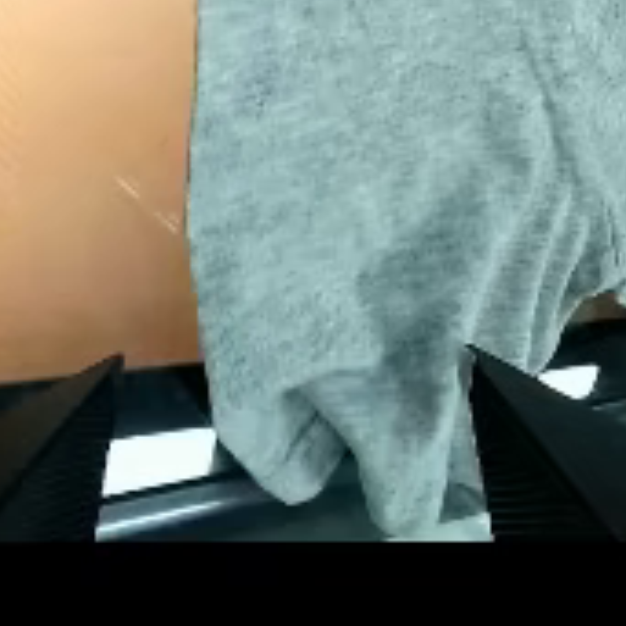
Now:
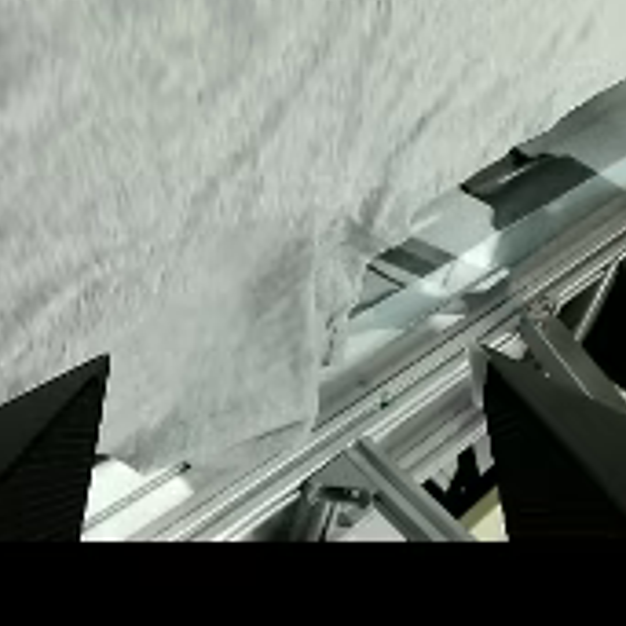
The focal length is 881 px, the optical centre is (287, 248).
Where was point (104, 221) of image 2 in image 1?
[545, 186]
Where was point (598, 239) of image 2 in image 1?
out of view
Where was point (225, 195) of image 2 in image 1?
out of view
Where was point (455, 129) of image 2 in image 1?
out of view
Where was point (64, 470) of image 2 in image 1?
on the gripper
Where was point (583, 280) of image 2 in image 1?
out of view
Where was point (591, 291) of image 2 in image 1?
out of view
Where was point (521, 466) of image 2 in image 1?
on the gripper
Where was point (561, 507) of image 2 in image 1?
on the gripper
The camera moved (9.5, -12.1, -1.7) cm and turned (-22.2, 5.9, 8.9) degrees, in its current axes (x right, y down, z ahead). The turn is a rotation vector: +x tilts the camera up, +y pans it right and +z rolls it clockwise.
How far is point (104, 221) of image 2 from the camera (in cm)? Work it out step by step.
In image 1: (545, 186)
Lens distortion: small
Corrected for the turn = (545, 186) rotated by (22.2, -5.9, -8.9) degrees = (431, -216)
Parallax in y = -216 - 221 = -437 px
Pixels from centre = -216 - 248 = -464 px
Depth = (focal length * move down - pixels from centre * move ahead) / parallax = (881 * (-12.1) - (-464) * (-1.7)) / (-437) = (-10660.1 - 788.8) / (-437) = -11448.9 / (-437) = 26.2 cm
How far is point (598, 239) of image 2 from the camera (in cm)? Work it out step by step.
In image 1: out of view, so can't triangulate
Depth ≈ 65.5 cm
